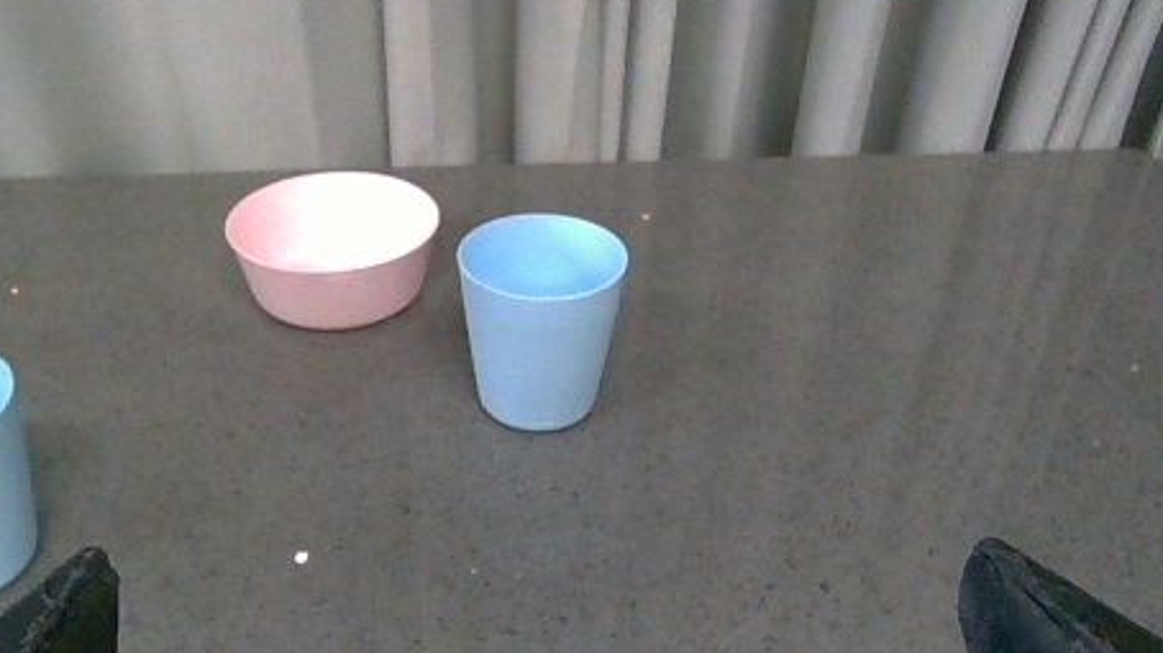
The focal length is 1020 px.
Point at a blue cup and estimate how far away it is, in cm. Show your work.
Position in the image: (539, 272)
Edges: (543, 216), (543, 431)
Apparent size = 431 - 216 = 215 px
Actual size ≈ 10.5 cm
Distance from the camera = focal length · actual size / apparent size = 1020 · 10.5 / 215 = 49.8 cm
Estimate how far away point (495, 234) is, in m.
0.491
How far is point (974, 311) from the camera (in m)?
0.574
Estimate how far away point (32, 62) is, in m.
0.710
